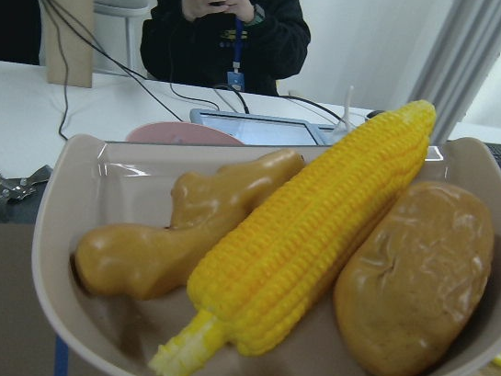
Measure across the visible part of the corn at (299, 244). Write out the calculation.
Actual size ≈ 3.9 cm
Endpoints: (258, 208), (335, 275)
Size in pixels = √((335 − 258)² + (275 − 208)²) = 102 px
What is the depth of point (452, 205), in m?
0.17
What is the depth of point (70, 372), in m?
0.33
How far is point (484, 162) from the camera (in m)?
0.22
